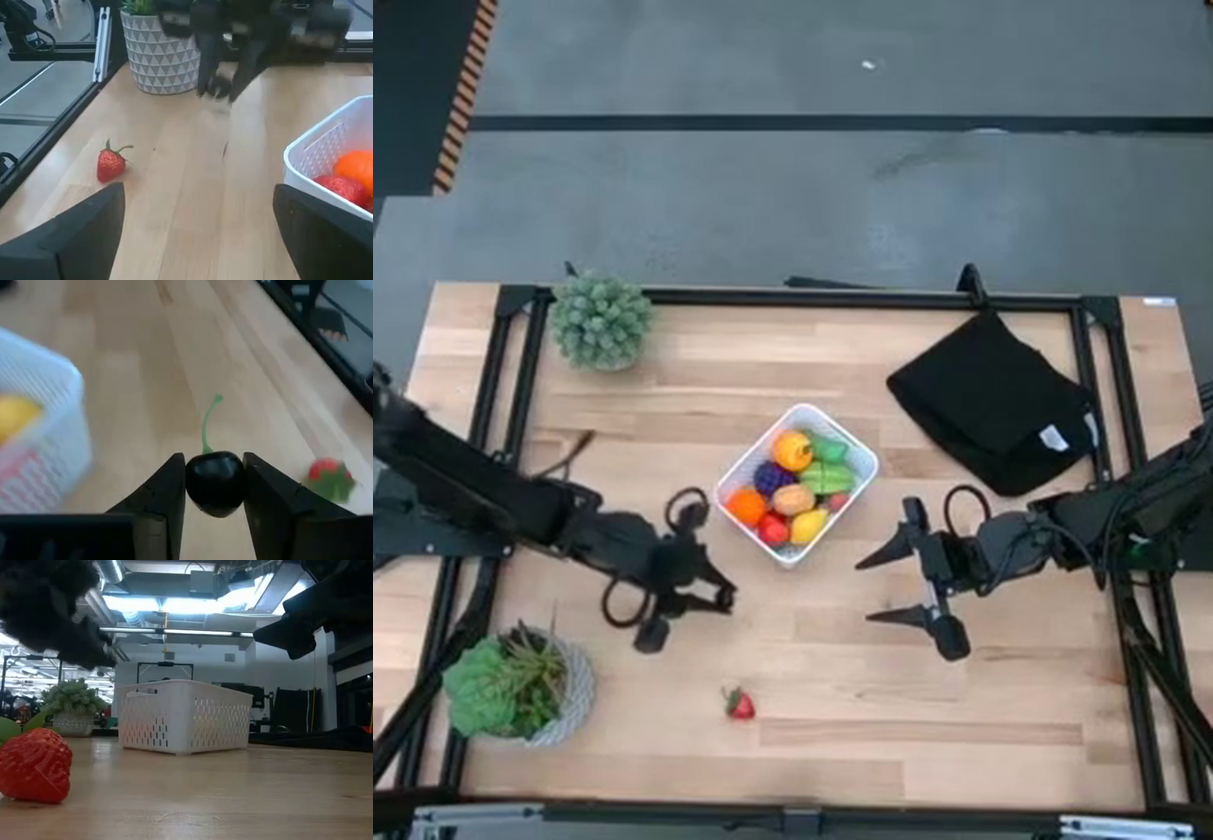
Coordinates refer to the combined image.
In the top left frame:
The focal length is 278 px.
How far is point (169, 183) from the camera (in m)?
0.310
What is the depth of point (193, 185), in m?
0.305
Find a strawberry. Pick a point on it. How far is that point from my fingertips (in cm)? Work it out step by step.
Where the fingertips would meet: pixel (202, 199), depth ≈ 10.9 cm
Strawberry: pixel (110, 162), depth ≈ 30.6 cm
Ahead = object depth - fingertip depth = 30.6 - 10.9 = 19.7 cm
Right of the fingertips ≈ -8.4 cm
Down from the fingertips ≈ -0.6 cm
Total distance = √(ahead² + right² + down²) = √(19.7² + (-8.4)² + (-0.6)²) = 21.4 cm
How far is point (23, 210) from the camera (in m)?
0.294
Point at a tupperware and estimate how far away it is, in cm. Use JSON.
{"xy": [332, 141], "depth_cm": 25.0}
